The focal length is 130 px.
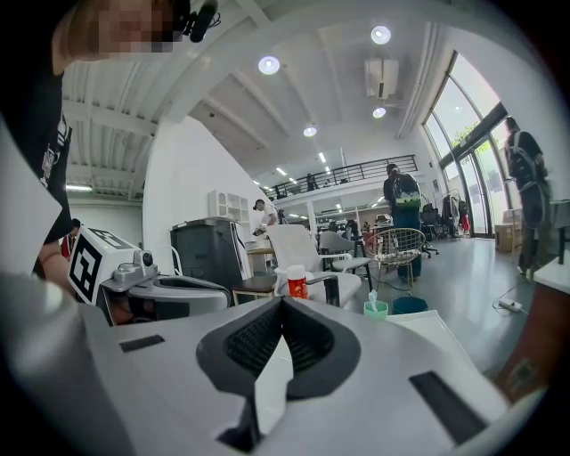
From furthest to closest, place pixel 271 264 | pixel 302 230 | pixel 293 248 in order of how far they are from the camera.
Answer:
pixel 271 264
pixel 302 230
pixel 293 248

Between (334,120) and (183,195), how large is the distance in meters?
6.492

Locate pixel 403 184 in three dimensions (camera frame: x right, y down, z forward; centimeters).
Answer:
(138.0, -52.2, 122.9)

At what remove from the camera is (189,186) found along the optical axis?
6.769 feet

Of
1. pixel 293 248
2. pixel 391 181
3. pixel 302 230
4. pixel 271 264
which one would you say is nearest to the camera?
pixel 293 248

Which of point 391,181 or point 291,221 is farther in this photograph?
point 291,221

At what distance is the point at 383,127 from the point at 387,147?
0.998 meters

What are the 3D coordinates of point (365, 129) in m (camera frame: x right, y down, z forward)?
(3.750, -4.638, 4.835)

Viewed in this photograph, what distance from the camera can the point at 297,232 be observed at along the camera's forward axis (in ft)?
3.744

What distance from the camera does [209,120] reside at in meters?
3.947

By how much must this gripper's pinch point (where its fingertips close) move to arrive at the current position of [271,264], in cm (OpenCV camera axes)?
(-46.0, 117.6, 443.9)

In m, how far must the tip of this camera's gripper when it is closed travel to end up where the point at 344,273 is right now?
1.048

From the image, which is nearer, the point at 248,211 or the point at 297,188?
the point at 248,211

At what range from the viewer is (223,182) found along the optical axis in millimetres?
2875

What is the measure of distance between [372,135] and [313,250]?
271.08 inches

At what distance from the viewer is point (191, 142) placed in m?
2.087

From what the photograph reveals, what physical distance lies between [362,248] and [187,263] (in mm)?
1837

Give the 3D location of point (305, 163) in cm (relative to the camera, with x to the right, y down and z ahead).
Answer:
(105.3, -342.6, 651.8)

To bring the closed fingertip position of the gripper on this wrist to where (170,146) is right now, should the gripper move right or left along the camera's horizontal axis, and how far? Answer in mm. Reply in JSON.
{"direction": "left", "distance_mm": 1314}

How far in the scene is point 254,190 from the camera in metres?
3.976

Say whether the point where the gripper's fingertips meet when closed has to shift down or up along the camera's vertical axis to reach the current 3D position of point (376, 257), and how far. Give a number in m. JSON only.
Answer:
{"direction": "down", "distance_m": 0.210}

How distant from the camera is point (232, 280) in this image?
1.215m

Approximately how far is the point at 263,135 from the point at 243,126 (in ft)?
3.722

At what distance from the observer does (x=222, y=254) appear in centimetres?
116.4

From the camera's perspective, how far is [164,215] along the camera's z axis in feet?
3.580

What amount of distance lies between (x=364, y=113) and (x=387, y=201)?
573.5 centimetres

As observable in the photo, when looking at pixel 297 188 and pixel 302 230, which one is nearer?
pixel 302 230
